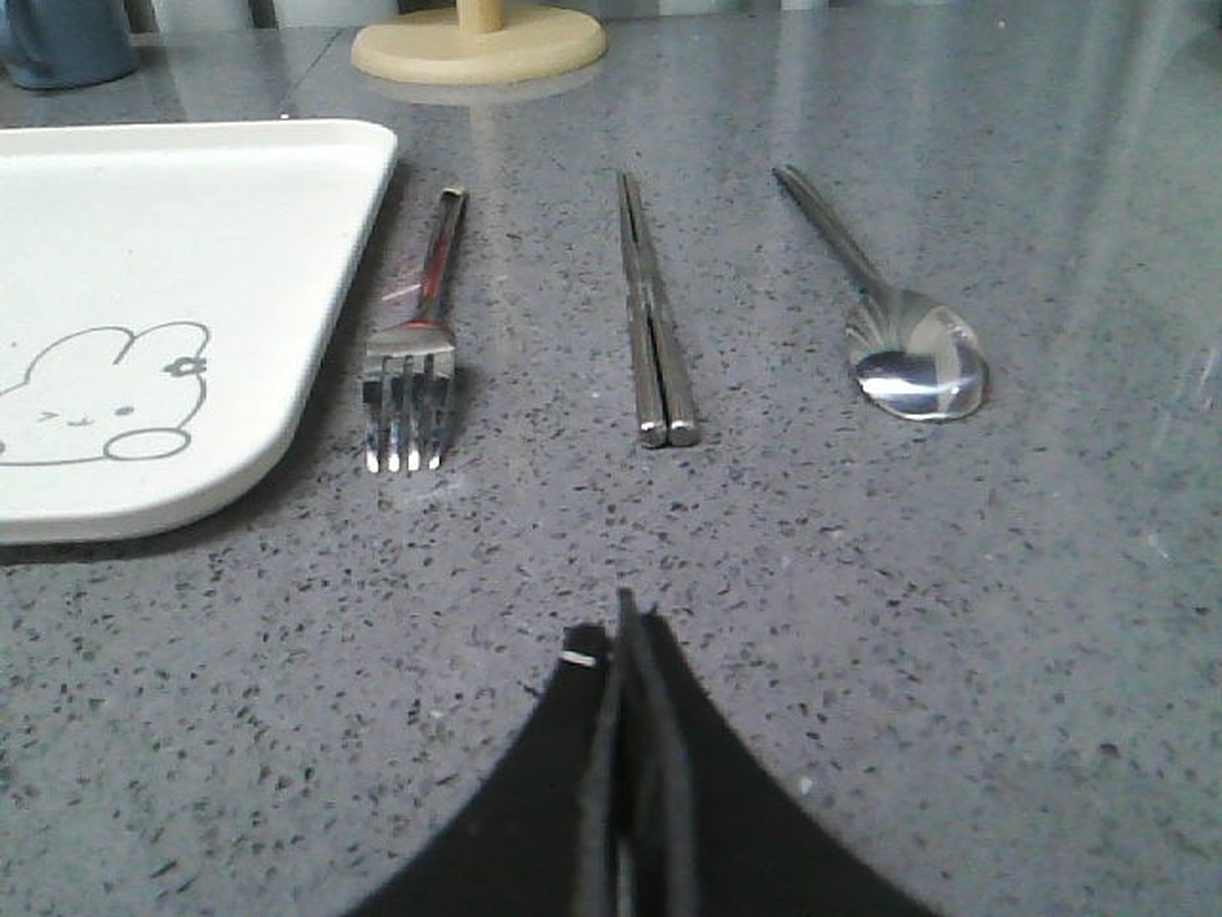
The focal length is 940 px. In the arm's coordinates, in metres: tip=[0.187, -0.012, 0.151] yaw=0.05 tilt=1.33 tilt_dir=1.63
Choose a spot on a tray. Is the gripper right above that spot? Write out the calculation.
Tray: pixel (180, 256)
Spot straight below the gripper: (650, 896)
Gap right in the image ~ -0.154 m
Gap up in the image ~ 0.230 m
Image right, in the arm's axes = (cos(yaw), sin(yaw)) = (cos(0.05), sin(0.05)) = (0.999, 0.050)
Image up, in the arm's axes = (-sin(yaw), cos(yaw)) = (-0.050, 0.999)
Move = gap right * image right + gap up * image up = -0.154 * (0.999, 0.050) + 0.230 * (-0.050, 0.999) = (-0.165, 0.222) m
Goal = tip + move = (0.187, -0.012) + (-0.165, 0.222) = (0.022, 0.210) m
Distance to move = sqrt((-0.165)**2 + 0.222**2) = 0.277 m
Lined up (within 0.02 m)? 0.277 >= 0.02, so no
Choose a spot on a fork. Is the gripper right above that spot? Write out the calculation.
Fork: pixel (409, 358)
Spot straight below the gripper: (650, 896)
Gap right in the image ~ -0.057 m
Gap up in the image ~ 0.139 m
Image right, in the arm's axes = (cos(yaw), sin(yaw)) = (cos(0.05), sin(0.05)) = (0.999, 0.050)
Image up, in the arm's axes = (-sin(yaw), cos(yaw)) = (-0.050, 0.999)
Move = gap right * image right + gap up * image up = -0.057 * (0.999, 0.050) + 0.139 * (-0.050, 0.999) = (-0.064, 0.136) m
Goal = tip + move = (0.187, -0.012) + (-0.064, 0.136) = (0.123, 0.124) m
Distance to move = sqrt((-0.064)**2 + 0.136**2) = 0.150 m
Lined up (within 0.02 m)? 0.150 >= 0.02, so no
